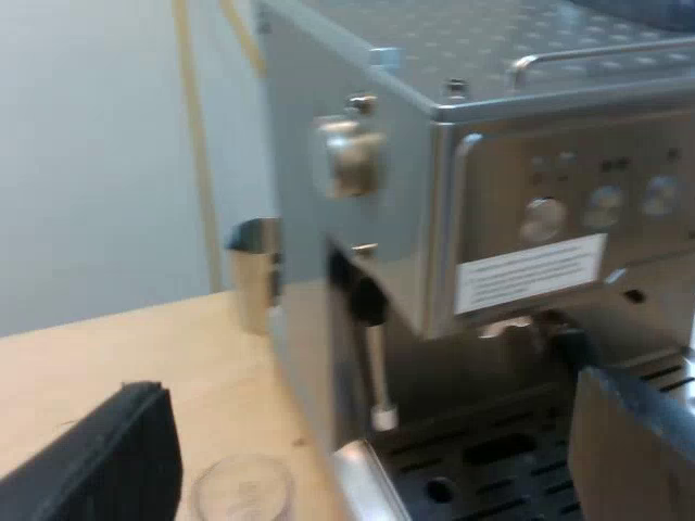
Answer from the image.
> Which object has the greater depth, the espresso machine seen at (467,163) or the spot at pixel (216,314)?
That would be the spot at pixel (216,314).
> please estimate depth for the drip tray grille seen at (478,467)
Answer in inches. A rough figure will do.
I'd say 17 in.
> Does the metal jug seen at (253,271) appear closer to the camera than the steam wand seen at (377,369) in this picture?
No
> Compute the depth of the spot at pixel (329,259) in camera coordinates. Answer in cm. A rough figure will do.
I'd estimate 38 cm.
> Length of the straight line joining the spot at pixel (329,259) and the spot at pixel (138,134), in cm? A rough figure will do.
Just about 61 cm.
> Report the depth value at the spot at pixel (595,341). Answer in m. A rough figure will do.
I'd say 0.49 m.
